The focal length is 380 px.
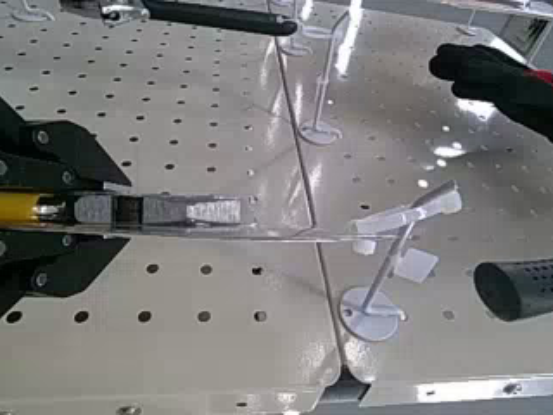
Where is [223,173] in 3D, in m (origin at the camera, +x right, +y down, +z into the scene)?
(-0.038, -0.024, 0.270)

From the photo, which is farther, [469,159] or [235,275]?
[469,159]

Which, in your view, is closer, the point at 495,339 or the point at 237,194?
the point at 495,339

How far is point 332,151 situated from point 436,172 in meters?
0.091

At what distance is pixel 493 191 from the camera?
0.309 metres

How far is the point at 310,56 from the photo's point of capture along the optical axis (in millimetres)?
443

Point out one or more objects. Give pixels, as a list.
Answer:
- yellow pliers [106, 210]

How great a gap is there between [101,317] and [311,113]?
9.83 inches

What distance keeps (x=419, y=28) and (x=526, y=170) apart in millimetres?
355

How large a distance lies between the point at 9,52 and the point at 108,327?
0.300 m

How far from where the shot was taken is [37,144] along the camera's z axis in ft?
0.343

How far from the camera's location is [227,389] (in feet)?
0.553

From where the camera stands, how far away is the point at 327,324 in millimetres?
199

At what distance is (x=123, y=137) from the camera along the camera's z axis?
0.280 m

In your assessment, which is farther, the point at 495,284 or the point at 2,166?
the point at 495,284

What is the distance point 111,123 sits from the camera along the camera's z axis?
289 millimetres

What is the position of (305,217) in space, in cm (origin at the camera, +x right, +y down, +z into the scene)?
(1.9, 0.6, 25.2)

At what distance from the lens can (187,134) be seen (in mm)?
296
